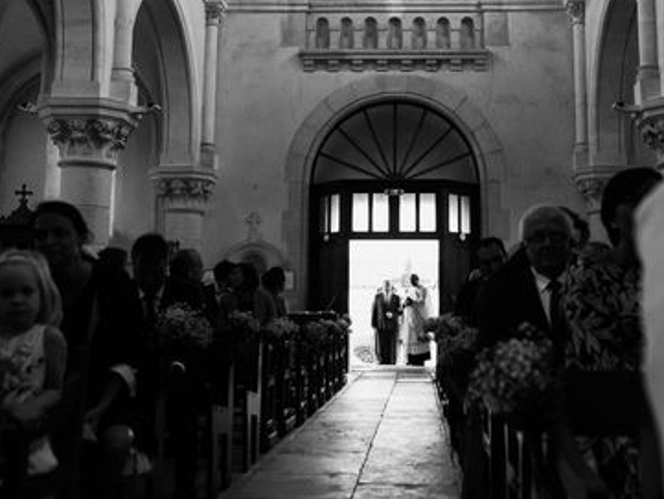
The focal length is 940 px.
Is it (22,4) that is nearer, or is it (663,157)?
(663,157)

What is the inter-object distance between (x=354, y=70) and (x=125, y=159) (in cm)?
651

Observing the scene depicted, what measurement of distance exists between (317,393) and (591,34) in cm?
806

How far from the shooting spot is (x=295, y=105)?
54.6 ft

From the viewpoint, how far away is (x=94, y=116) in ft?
36.9

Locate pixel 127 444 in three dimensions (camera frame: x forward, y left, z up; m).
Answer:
(4.11, 0.86, -0.82)

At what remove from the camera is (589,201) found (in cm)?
1528

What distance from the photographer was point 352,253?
18517mm

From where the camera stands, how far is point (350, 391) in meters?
13.6

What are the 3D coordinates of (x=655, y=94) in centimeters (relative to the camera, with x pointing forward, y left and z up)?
(1062, -378, 180)

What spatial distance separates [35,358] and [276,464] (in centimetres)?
406

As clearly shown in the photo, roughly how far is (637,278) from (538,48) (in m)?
13.9

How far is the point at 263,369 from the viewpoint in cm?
761

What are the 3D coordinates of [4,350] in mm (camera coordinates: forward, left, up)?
(3097, 1036, -318)

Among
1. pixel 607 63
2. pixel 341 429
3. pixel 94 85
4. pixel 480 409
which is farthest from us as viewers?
pixel 607 63

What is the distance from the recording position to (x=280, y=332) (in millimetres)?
8117

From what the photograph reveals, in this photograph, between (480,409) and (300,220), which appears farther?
(300,220)

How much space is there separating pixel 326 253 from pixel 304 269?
26.8 inches

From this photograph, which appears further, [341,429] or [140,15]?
[140,15]

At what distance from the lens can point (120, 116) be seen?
450 inches

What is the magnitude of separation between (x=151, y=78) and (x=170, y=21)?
3394 mm

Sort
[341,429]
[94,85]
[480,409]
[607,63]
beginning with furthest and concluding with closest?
[607,63]
[94,85]
[341,429]
[480,409]

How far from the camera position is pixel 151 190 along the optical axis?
20.3 metres
